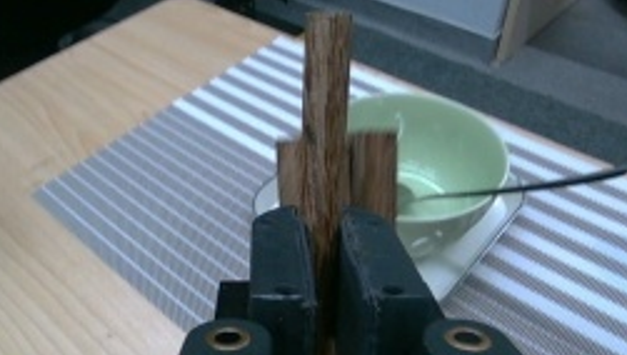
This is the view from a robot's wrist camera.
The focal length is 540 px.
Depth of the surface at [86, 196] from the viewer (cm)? 41.2 cm
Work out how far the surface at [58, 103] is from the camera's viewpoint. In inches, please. 19.9 in
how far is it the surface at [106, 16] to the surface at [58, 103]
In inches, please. 52.2 in
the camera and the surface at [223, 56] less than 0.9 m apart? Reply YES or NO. YES
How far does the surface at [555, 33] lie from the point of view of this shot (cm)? 171.3 cm
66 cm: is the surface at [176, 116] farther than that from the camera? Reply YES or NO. NO
